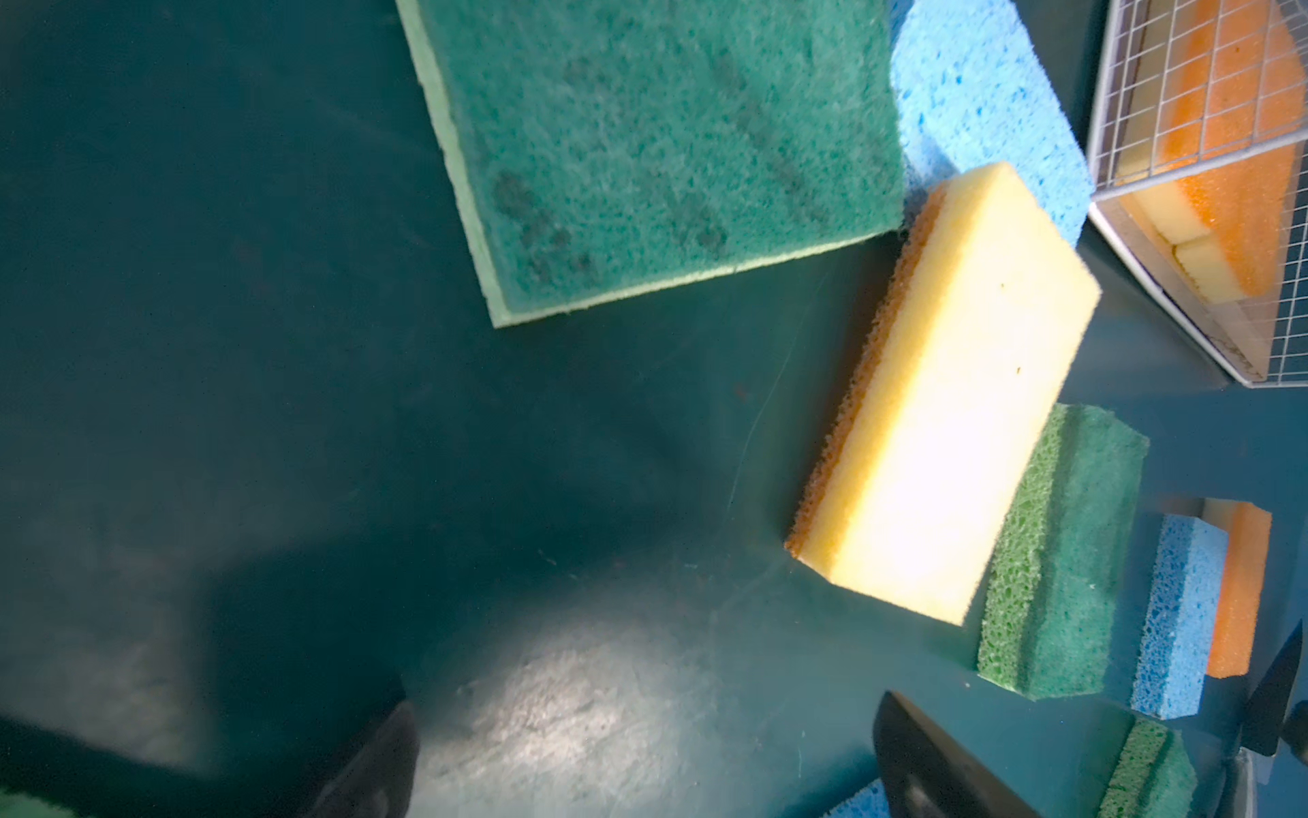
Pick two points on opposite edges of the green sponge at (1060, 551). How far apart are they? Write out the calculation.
Actual size ≈ 11.0 cm
Endpoints: (1033, 699), (1087, 406)
Size in pixels = √((1087 - 1033)² + (699 - 406)²) = 298 px
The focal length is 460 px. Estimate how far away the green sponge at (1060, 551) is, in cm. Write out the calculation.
Depth = focal length × actual size / size in pixels = 460 × 11.0 / 298 = 17.0 cm
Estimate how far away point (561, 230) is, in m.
0.08
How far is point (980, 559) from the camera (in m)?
0.14
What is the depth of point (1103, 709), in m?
0.27
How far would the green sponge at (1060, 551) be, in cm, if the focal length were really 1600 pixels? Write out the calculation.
Depth = focal length × actual size / size in pixels = 1600 × 11.0 / 298 = 59.1 cm
